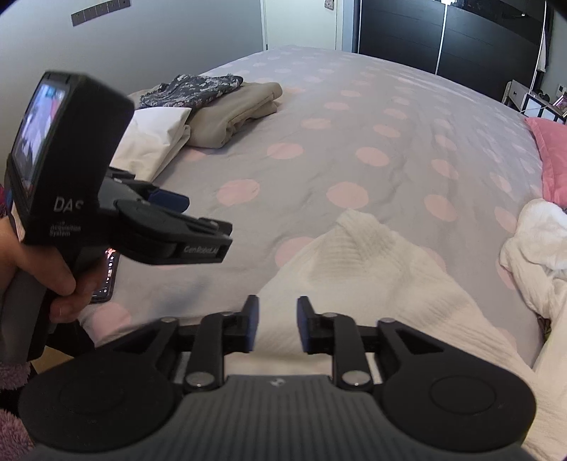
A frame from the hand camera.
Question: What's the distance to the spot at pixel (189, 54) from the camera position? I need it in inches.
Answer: 64.5 inches

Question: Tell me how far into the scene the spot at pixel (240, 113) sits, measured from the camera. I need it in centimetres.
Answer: 52.2 centimetres

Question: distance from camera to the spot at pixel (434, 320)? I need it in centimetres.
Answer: 28.6 centimetres

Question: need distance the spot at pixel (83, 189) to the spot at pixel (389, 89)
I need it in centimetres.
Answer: 104.8 centimetres

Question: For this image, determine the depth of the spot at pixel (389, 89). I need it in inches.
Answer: 32.6 inches

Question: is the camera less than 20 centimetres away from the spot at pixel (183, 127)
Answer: no

